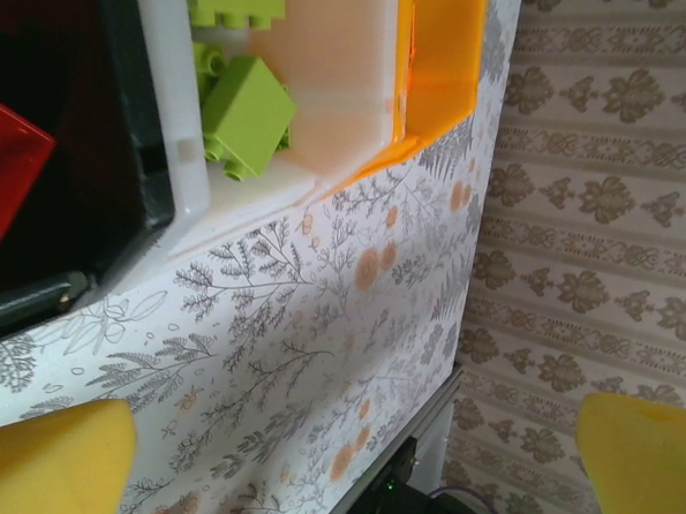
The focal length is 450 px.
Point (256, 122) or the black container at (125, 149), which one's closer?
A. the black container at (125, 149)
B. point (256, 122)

A.

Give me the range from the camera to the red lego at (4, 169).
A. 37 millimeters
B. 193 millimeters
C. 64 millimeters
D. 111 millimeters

D.

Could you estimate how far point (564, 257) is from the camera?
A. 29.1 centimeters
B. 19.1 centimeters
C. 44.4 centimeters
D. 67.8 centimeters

D.

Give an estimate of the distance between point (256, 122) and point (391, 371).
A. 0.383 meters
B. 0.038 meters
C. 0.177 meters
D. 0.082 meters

A.

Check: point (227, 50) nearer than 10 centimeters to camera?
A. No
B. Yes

A.

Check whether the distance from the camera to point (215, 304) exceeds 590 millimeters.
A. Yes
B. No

B.

